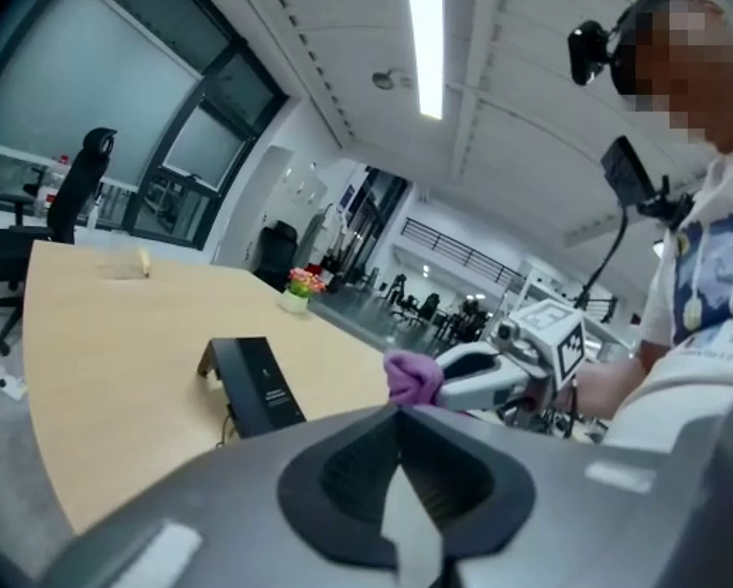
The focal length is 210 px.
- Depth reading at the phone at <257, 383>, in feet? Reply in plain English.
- Close to 1.0 ft.
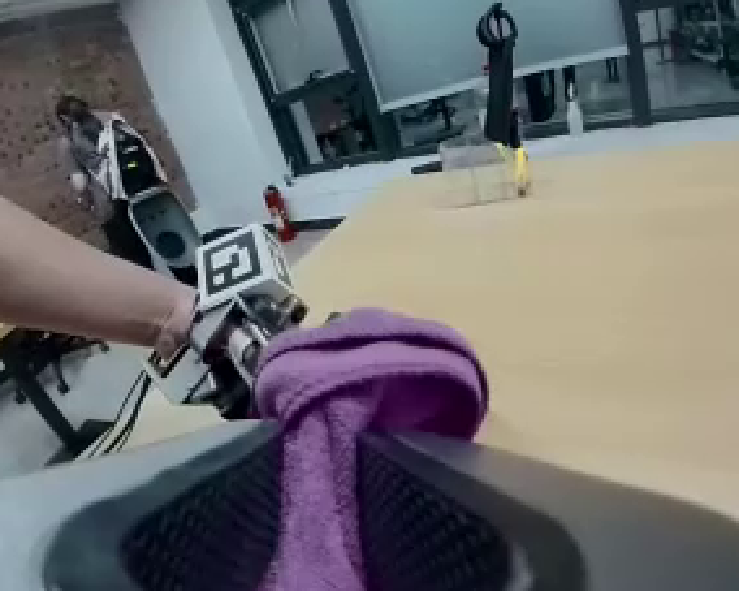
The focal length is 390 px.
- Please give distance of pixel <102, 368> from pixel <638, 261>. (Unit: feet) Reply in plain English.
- Around 8.2 ft.
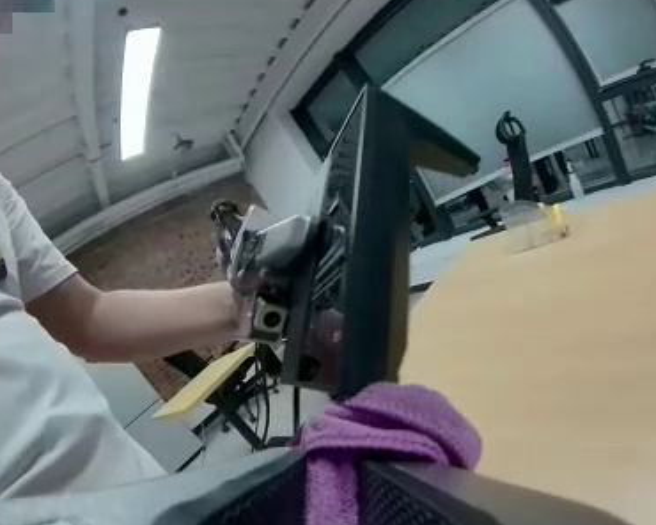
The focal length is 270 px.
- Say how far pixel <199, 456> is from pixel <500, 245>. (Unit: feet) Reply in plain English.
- Straight line: 8.9 ft.
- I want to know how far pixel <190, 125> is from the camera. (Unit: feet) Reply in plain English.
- I'd estimate 8.6 ft.
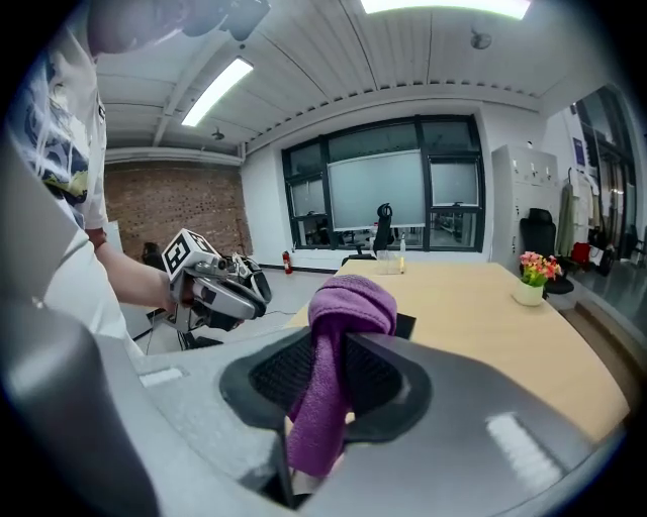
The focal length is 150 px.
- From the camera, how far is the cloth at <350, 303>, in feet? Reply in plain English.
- Close to 0.3 ft.
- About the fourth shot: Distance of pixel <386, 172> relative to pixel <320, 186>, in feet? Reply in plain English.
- The distance is about 3.8 ft.
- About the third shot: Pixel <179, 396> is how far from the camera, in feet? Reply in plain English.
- I'd say 4.4 ft.
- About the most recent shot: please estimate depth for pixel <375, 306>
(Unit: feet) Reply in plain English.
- Around 0.3 ft.
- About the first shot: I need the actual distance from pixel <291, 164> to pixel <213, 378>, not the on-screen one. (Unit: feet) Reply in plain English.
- Around 7.7 ft.
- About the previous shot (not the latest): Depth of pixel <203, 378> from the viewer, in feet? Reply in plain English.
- 4.6 ft from the camera.
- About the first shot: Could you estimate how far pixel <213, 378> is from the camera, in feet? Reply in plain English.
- 1.2 ft or so.
